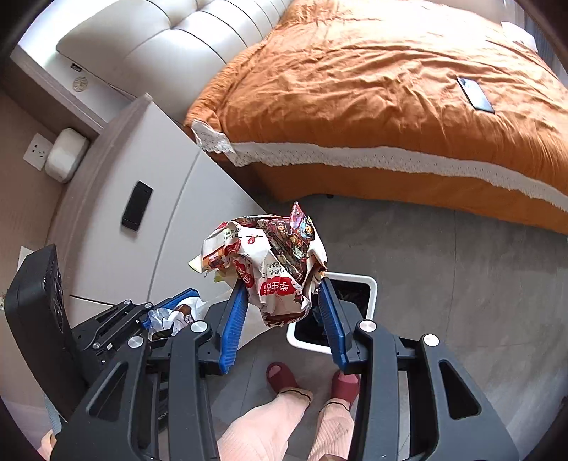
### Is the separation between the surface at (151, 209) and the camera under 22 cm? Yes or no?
no

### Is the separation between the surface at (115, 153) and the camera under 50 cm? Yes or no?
yes

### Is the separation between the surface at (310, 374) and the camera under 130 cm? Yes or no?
yes

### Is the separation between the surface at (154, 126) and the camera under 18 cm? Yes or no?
no

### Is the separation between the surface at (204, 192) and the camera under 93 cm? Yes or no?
yes

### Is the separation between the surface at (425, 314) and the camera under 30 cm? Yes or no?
no

